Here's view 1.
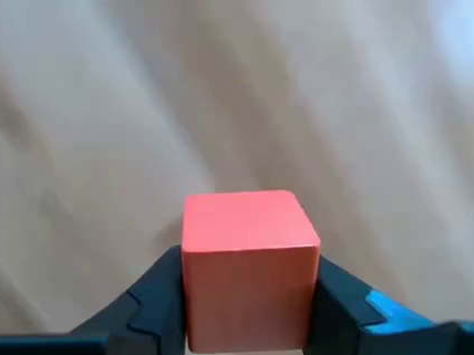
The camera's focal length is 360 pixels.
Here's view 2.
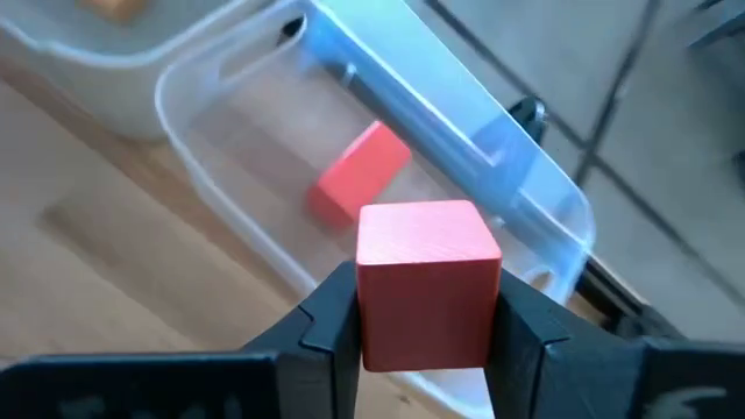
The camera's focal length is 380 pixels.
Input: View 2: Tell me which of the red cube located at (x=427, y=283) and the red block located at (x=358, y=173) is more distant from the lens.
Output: The red block is farther.
